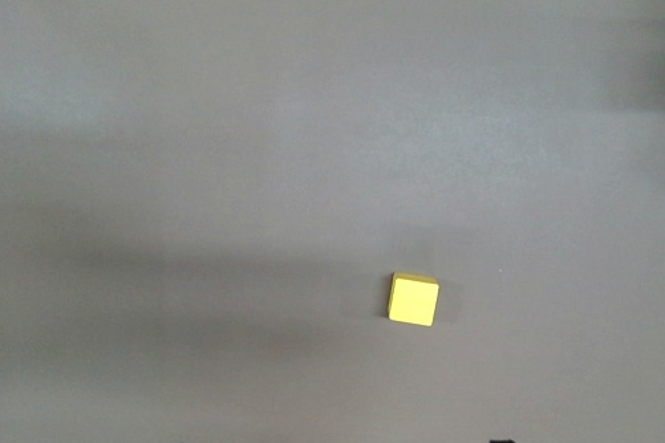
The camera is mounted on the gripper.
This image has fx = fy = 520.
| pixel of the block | (414, 300) |
